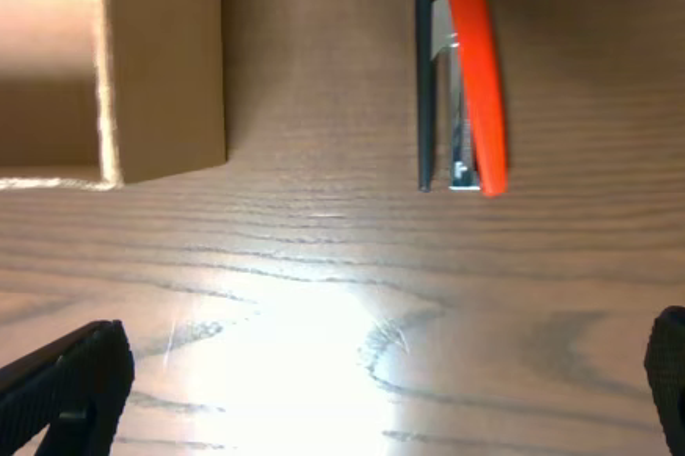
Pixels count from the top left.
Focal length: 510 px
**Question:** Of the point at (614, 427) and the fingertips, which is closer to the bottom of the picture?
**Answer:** the point at (614, 427)

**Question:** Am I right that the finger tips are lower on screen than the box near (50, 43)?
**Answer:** yes

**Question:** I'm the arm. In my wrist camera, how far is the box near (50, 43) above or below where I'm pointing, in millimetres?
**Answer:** 24 mm up

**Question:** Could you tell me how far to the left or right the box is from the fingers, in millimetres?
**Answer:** 167 mm left

